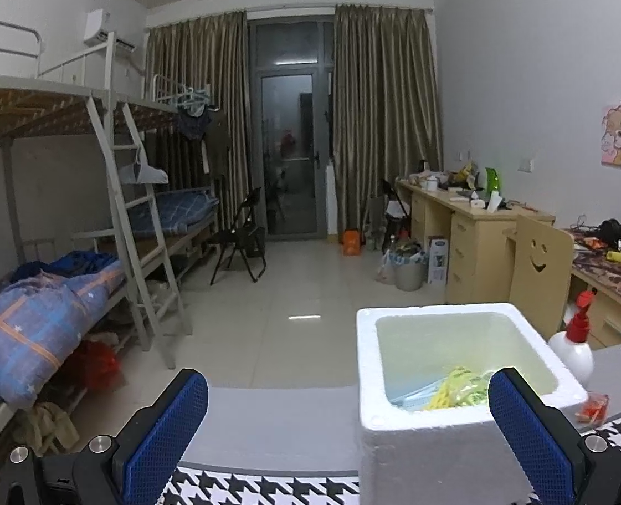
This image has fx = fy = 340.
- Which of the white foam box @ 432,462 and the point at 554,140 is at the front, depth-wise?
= white foam box @ 432,462
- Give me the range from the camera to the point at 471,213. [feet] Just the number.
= 5.6
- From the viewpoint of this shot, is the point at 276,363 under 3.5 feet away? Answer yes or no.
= No.
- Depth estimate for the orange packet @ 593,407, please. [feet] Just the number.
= 1.0
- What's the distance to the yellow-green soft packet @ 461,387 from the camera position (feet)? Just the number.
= 1.0
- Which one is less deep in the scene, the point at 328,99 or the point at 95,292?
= point at 95,292
